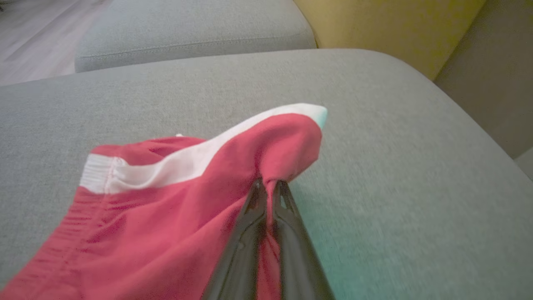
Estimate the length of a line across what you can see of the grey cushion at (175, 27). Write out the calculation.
Real size ≈ 49.7 cm
Edges: (83, 37), (302, 14)
Size in pixels = √((302 − 83)² + (37 − 14)²) = 220 px
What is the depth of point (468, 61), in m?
0.45
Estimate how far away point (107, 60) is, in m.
0.41
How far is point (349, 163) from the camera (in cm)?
17.9
